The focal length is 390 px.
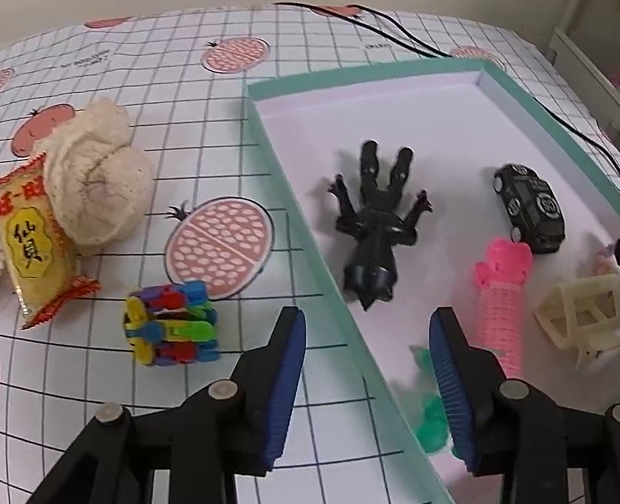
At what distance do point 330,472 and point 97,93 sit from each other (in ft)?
1.132

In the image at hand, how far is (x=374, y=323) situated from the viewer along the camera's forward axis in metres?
0.195

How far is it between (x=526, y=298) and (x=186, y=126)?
26.4cm

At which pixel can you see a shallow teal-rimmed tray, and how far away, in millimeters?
(367, 74), 281 millimeters

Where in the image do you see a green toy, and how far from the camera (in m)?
(429, 416), 0.160 m

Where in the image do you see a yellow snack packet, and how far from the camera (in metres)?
[34,252], 0.171 metres

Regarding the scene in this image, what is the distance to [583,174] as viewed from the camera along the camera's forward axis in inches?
9.61

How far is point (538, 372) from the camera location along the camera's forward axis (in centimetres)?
17.9

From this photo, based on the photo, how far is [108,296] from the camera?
7.77 inches

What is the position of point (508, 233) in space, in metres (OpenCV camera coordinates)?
(0.129, -0.011, 0.228)

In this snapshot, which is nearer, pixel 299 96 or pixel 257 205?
pixel 257 205

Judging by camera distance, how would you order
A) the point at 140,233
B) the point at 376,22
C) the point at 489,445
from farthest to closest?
the point at 376,22
the point at 140,233
the point at 489,445

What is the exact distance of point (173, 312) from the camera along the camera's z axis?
16.3cm

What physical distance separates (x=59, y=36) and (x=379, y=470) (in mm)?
542

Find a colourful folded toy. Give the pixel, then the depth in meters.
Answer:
(173, 320), 0.163 meters

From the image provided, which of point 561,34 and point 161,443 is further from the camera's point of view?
point 561,34

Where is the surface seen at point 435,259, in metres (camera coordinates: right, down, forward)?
(0.073, 0.005, 0.216)

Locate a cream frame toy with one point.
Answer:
(579,311)

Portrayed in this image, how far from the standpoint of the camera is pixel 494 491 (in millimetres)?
146

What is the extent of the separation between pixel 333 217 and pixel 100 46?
337 mm

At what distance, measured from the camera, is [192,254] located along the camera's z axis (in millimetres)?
215

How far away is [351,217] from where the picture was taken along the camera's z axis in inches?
7.96

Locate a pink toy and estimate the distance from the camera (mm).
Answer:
(500, 308), 172 mm
